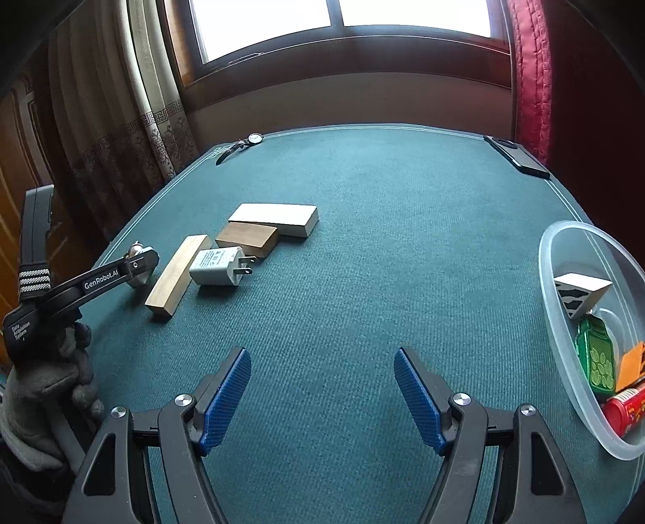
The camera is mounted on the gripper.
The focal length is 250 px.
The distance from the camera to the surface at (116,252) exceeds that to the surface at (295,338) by 0.135m.
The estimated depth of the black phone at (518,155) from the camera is 0.300m.
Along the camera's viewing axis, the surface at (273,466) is 0.109m out.
